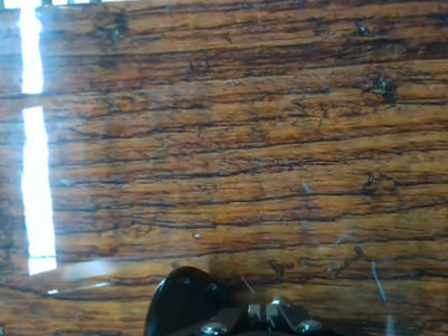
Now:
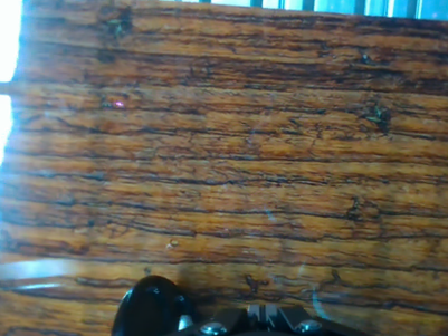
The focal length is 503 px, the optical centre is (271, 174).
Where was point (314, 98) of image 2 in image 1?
[316, 78]
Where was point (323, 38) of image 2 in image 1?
[318, 16]
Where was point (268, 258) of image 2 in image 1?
[290, 241]
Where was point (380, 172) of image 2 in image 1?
[392, 144]
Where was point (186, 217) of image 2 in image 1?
[204, 210]
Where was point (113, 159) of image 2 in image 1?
[128, 161]
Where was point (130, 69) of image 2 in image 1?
[132, 72]
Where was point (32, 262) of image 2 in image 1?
[67, 268]
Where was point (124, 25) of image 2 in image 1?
[120, 28]
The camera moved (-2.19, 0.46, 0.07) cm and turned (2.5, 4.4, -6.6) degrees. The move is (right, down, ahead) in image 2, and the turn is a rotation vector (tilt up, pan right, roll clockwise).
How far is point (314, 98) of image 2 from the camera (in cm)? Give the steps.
Match in image 1: (316, 78)
Lens distortion: small
Corrected for the turn = (316, 78) rotated by (-2.5, -4.4, 6.6) degrees = (286, 104)
Parallax in x = 286 - 314 = -28 px
Pixels from centre = 286 - 271 = 15 px
Depth = (focal length * move right - pixels from centre * move ahead) / parallax = (503 * (-2.19) - 15 * 0.07) / (-28) = (-1101.57 - 1.05) / (-28) = -1102.62 / (-28) = 39.4 cm
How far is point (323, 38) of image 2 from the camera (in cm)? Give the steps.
Match in image 1: (318, 16)
Lens distortion: small
Corrected for the turn = (318, 16) rotated by (-2.5, -4.4, 6.6) degrees = (295, 45)
Parallax in x = 295 - 323 = -28 px
Pixels from centre = 295 - 271 = 24 px
Depth = (focal length * move right - pixels from centre * move ahead) / parallax = (503 * (-2.19) - 24 * 0.07) / (-28) = (-1101.57 - 1.68) / (-28) = -1103.25 / (-28) = 39.4 cm
